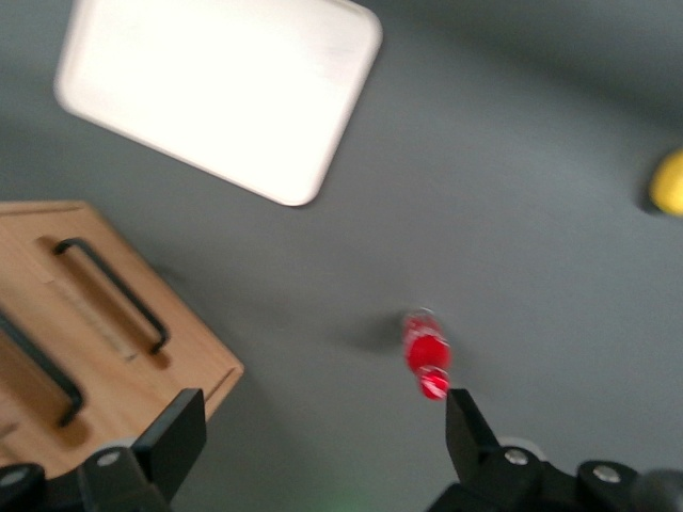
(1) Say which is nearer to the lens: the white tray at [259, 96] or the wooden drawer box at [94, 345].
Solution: The wooden drawer box
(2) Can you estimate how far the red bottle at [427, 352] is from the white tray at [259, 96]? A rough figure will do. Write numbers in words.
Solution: Thirty-nine centimetres
